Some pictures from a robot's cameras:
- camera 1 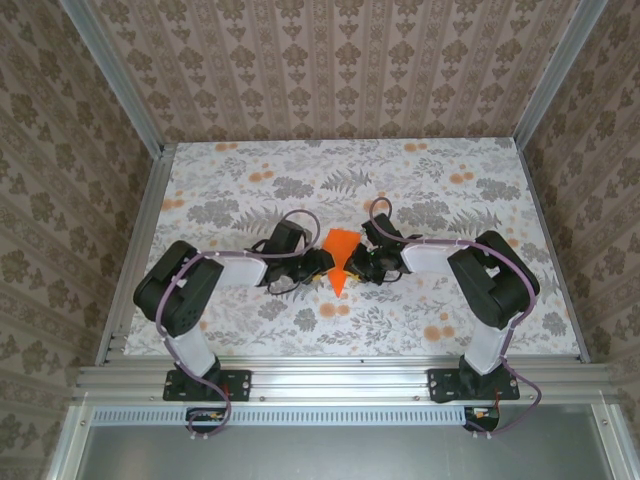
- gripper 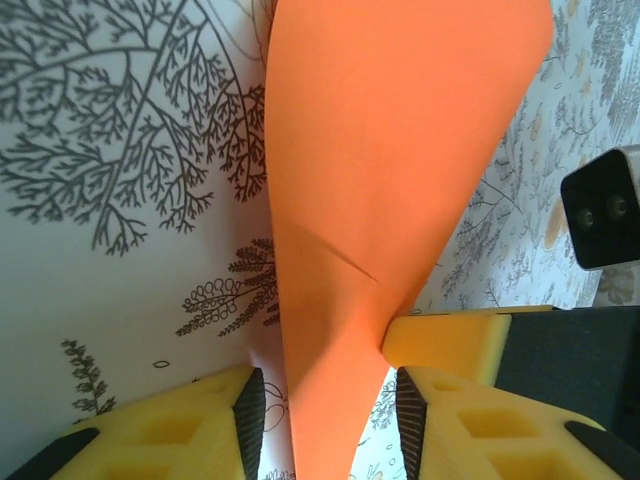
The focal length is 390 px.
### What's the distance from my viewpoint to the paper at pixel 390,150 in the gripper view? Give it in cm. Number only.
10.9

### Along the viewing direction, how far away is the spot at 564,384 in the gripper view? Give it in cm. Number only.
10.5

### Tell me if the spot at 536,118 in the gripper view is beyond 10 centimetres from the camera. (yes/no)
yes

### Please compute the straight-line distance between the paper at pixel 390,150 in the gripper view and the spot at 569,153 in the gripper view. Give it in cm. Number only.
21.6

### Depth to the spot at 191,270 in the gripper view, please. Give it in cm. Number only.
7.6

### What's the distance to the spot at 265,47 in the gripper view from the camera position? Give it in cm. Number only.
7.6

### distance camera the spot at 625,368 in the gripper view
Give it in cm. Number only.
10.6

